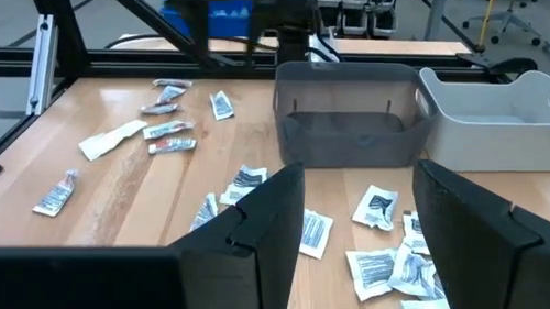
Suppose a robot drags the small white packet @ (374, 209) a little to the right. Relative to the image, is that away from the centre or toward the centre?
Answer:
Away from the centre.
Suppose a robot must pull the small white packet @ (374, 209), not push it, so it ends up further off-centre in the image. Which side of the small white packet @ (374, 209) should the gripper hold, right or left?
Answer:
Right.
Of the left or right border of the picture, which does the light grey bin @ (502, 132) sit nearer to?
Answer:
Right.
